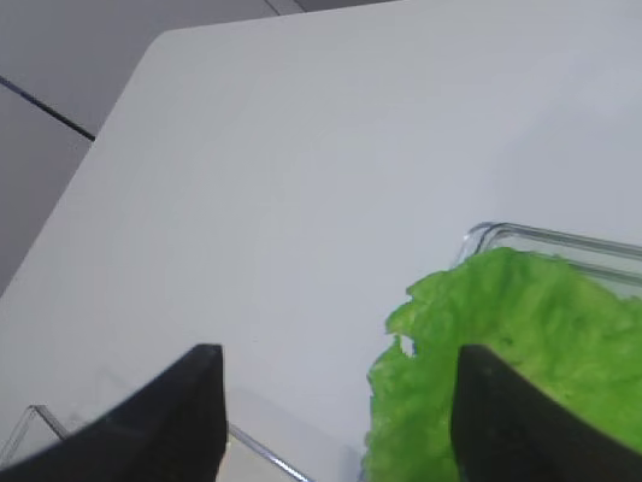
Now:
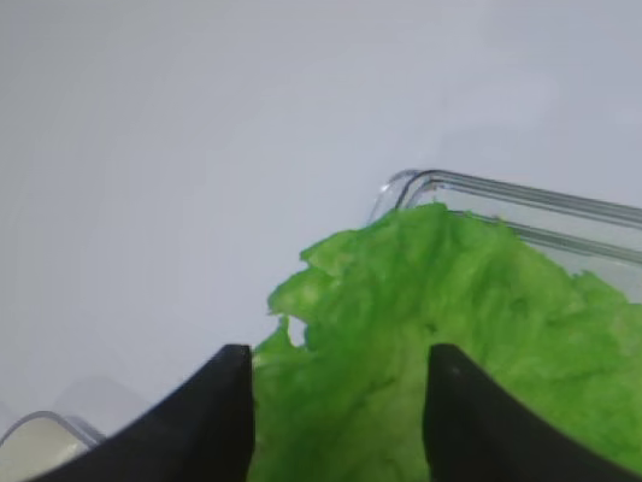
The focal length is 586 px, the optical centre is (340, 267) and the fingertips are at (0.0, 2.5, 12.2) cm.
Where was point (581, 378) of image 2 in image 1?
[632, 381]
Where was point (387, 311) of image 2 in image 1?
[468, 327]
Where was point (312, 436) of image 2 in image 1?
[419, 418]
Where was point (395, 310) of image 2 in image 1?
[475, 327]
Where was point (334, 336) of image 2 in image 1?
[427, 346]
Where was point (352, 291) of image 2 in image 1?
[437, 313]
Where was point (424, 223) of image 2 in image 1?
[493, 261]
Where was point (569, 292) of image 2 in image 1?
[619, 312]
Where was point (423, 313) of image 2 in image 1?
[500, 330]
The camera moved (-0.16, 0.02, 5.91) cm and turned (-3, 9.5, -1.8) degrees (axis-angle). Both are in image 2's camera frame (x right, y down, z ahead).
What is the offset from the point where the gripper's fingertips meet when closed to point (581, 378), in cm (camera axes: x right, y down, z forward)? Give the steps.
In image 1: (632, 381)
Lens distortion: small
Without the rotation = (632, 381) rotated by (3, -9.5, 1.8) degrees = (514, 350)
Shift in x = 514 − 581 = -67 px
Pixels from centre = 514 − 340 = 174 px
Depth = (focal length × move right − pixels from centre × move ahead) ÷ shift = (586 × (-0.16) − 174 × 5.91) ÷ (-67) = (-93.76 − 1028.34) ÷ (-67) = -1122.1 ÷ (-67) = 16.7 cm
Right of the camera = (x − centre x) × depth ÷ focal length = (581 − 340) × 16.7 ÷ 586 = 6.9 cm
Down from the camera = (y − centre y) × depth ÷ focal length = (378 − 267) × 16.7 ÷ 586 = 3.2 cm
Offset = (right, down, depth) − fingertips = (6.9, 3.2, 16.7) − (0.0, 2.5, 12.2) = (6.9, 0.7, 4.5) cm
Would closing now pinch that exact spot? no
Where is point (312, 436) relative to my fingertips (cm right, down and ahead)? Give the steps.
In image 1: (419, 418)
Lens distortion: small
Without the rotation = (419, 418) rotated by (3, -9.5, 1.8) degrees = (317, 385)
Shift in y = 385 − 436 = -51 px
Pixels from centre = 385 − 267 = 118 px
Depth = (focal length × move down − pixels from centre × move ahead) ÷ shift = (586 × 0.02 − 118 × 5.91) ÷ (-51) = (11.72 − 697.38) ÷ (-51) = -685.66 ÷ (-51) = 13.4 cm
Right of the camera = (x − centre x) × depth ÷ focal length = (312 − 340) × 13.4 ÷ 586 = -0.6 cm
Down from the camera = (y − centre y) × depth ÷ focal length = (436 − 267) × 13.4 ÷ 586 = 3.9 cm
Offset = (right, down, depth) − fingertips = (-0.6, 3.9, 13.4) − (0.0, 2.5, 12.2) = (-0.6, 1.4, 1.2) cm
Would closing now pinch that exact spot? maybe
